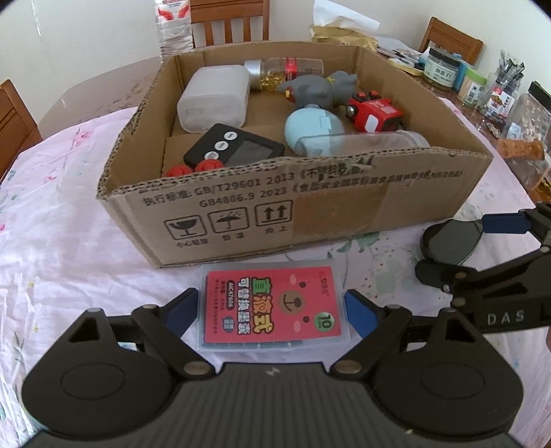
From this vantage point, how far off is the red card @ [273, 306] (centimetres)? 14.3
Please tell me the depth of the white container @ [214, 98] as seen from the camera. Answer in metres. 0.194
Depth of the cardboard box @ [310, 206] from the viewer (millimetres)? 137
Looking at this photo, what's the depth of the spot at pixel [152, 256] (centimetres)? 14.8
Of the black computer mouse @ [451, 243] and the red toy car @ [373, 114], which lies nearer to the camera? black computer mouse
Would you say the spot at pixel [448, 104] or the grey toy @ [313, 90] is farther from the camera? spot at pixel [448, 104]
